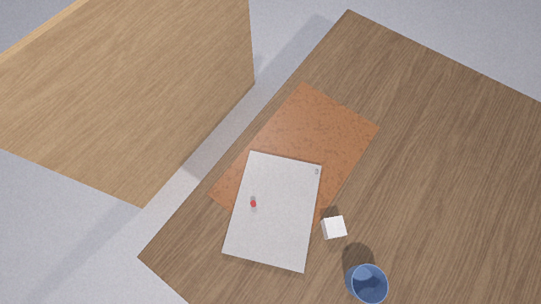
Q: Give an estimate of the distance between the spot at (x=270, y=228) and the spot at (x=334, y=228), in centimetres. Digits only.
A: 11.3
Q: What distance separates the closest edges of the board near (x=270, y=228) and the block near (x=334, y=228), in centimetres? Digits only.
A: 1.7
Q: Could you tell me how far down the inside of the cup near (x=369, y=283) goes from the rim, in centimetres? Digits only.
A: 4.7
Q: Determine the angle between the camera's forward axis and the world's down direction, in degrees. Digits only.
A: 22
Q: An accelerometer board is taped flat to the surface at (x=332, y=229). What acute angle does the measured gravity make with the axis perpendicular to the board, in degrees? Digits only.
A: 0
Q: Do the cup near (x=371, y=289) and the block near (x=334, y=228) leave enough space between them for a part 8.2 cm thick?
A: nope
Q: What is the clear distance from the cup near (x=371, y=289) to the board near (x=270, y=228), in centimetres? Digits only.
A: 7.2
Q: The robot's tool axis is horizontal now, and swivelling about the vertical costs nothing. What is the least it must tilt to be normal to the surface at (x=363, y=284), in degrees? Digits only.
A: 90
